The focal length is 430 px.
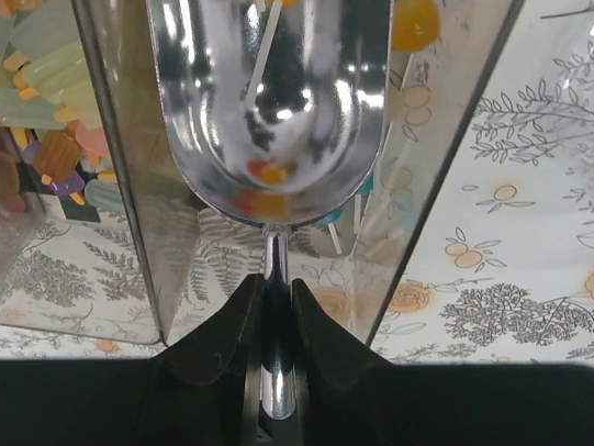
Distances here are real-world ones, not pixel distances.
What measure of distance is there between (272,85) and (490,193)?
0.359 ft

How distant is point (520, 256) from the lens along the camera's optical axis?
0.667 feet

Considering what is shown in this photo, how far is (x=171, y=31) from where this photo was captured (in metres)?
0.11

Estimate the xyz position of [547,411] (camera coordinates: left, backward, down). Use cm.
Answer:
(-1.8, -3.2, 1.4)

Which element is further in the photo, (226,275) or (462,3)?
(226,275)

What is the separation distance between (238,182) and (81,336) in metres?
0.24

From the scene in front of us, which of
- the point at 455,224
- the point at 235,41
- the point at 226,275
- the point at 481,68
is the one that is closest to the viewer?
the point at 235,41

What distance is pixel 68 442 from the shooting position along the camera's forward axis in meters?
0.03

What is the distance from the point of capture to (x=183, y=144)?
121mm

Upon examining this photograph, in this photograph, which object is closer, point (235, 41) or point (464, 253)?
point (235, 41)

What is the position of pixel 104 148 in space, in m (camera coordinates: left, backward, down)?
(0.075, -0.164, -0.029)

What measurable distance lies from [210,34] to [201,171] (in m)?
0.04

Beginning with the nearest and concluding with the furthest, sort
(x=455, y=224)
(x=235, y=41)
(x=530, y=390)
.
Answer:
1. (x=530, y=390)
2. (x=235, y=41)
3. (x=455, y=224)

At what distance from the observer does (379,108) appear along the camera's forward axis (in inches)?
4.64

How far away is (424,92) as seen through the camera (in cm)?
15.1

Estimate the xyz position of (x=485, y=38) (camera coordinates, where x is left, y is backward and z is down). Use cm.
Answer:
(-5.9, -13.7, -5.7)

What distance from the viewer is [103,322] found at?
11.21 inches

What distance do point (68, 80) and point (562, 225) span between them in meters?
0.20

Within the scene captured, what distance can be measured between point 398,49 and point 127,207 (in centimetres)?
9.5

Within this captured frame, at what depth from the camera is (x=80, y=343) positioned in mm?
308

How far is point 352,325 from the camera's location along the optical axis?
0.26 metres

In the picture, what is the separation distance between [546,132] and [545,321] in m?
0.13

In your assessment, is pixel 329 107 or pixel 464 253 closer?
pixel 329 107
